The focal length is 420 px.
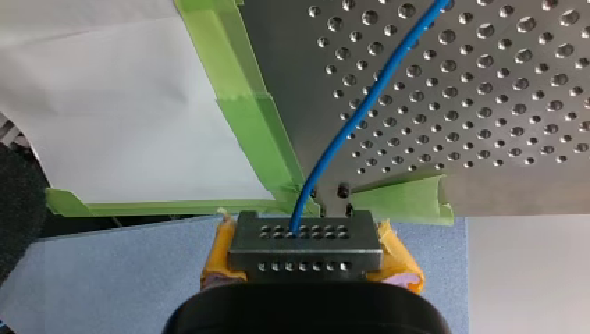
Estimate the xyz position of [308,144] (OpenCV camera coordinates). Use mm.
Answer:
(9, -28, 334)

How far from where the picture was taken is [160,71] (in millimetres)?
304

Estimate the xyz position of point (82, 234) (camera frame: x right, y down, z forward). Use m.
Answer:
(-0.251, 0.065, 0.494)

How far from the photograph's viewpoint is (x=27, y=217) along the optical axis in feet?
1.480

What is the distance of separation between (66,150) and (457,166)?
0.363 metres

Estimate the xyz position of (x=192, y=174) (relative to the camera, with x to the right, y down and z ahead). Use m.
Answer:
(-0.099, -0.004, 0.400)

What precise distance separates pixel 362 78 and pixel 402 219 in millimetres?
148

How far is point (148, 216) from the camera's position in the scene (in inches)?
19.16

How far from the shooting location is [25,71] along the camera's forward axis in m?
0.340

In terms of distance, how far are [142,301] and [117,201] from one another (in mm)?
155

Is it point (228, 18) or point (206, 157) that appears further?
point (206, 157)

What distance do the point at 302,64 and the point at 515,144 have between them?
15.9 cm

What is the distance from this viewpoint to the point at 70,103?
0.357 metres

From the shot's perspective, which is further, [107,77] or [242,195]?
[242,195]

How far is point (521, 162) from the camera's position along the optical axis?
308mm

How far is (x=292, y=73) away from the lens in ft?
0.924

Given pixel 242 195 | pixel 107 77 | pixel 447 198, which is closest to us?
pixel 107 77

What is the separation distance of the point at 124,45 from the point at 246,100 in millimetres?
92

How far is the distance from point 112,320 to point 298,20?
0.502 meters

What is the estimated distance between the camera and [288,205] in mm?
414

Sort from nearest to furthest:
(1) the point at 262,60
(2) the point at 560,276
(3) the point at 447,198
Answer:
(1) the point at 262,60
(3) the point at 447,198
(2) the point at 560,276

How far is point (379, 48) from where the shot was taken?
258mm

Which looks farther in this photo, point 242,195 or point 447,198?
point 242,195
